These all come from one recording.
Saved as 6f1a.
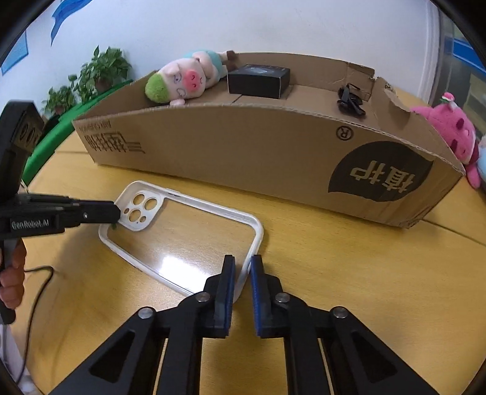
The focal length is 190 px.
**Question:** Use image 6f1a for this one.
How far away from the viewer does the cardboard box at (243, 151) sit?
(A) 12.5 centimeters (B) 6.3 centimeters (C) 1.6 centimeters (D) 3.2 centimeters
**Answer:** A

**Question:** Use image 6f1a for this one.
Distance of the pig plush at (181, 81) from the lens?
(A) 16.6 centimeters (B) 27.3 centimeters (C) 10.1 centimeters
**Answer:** B

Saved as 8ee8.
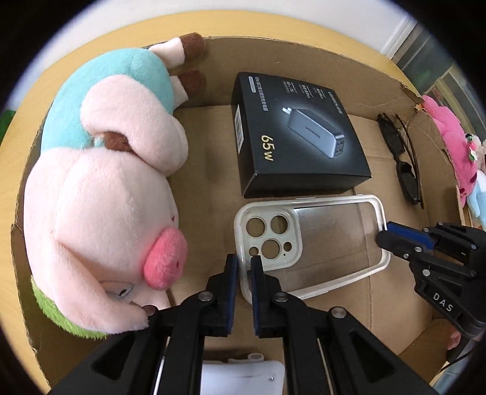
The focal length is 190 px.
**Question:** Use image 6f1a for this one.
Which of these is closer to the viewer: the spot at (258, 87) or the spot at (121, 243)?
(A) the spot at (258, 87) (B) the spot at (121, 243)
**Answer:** B

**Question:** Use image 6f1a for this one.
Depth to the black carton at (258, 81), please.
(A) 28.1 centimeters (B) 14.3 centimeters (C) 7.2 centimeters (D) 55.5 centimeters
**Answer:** A

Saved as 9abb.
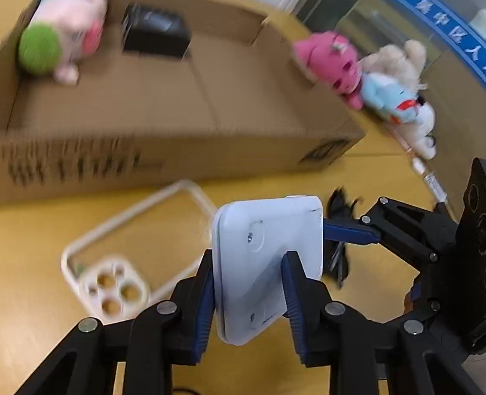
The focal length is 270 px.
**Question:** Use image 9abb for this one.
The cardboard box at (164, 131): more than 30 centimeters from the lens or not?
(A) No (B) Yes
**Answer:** A

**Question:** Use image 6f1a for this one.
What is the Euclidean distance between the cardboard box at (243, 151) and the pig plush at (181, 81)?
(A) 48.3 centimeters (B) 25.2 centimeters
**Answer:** B

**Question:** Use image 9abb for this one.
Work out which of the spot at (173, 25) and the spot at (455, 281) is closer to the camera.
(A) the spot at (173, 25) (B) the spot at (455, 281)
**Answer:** B

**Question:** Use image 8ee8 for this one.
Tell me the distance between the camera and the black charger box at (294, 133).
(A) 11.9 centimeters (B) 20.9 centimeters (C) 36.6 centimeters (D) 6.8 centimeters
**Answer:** A

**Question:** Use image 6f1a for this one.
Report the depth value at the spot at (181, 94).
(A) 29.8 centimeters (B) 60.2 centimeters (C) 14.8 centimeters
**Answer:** A

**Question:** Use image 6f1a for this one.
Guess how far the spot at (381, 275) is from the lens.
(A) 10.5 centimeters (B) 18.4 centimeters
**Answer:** A

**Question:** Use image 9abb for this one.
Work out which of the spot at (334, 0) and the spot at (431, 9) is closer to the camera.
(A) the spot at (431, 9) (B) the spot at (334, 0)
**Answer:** A

